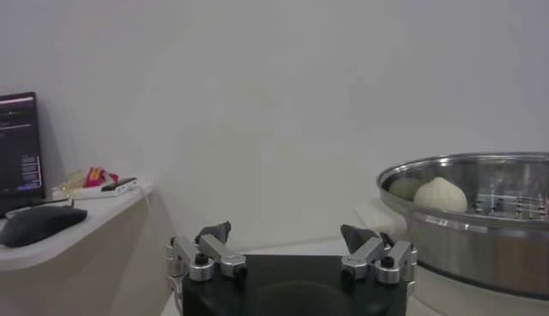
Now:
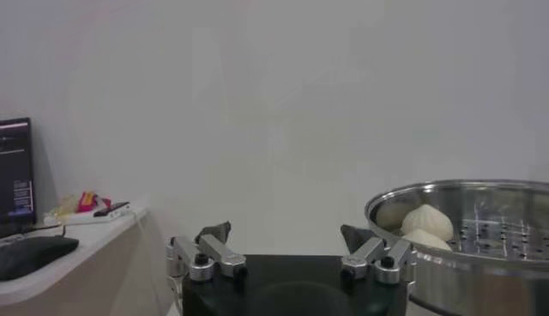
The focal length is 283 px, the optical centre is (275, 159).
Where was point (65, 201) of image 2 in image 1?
[73, 176]
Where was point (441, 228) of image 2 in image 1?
[455, 201]
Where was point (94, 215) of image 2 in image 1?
[102, 190]
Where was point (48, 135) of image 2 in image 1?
[54, 110]
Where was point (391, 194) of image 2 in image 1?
[404, 167]
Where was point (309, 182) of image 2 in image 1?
[317, 159]
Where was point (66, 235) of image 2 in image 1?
[75, 206]
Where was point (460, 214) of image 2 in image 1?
[474, 188]
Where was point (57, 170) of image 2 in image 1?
[63, 146]
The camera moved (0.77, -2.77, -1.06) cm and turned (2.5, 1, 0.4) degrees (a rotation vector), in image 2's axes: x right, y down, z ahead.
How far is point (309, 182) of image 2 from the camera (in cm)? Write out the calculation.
Same point in image 1: (317, 159)
Lens distortion: small
Corrected for the turn = (317, 159) rotated by (-2.5, -1, -0.4) degrees = (312, 171)
Disparity in y = 171 - 182 = -11 px
Pixels from centre = 171 - 159 = 12 px
Depth = (focal length · move down - pixels from centre · move ahead) / disparity = (283 · (-2.77) - 12 · (-1.06)) / (-11) = (-783.91 - (-12.72)) / (-11) = -771.19 / (-11) = 70.1 cm
